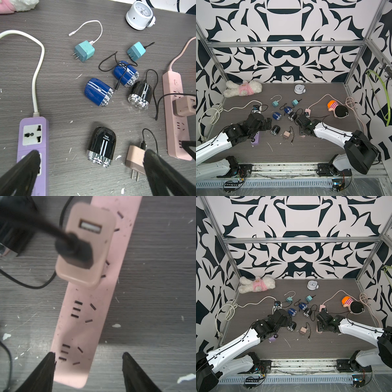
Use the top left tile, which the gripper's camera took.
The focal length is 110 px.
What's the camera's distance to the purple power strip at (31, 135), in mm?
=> 209
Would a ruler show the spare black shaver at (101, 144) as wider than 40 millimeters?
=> Yes.
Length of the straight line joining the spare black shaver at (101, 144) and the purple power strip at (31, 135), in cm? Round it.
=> 14
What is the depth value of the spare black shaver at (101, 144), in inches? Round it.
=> 9
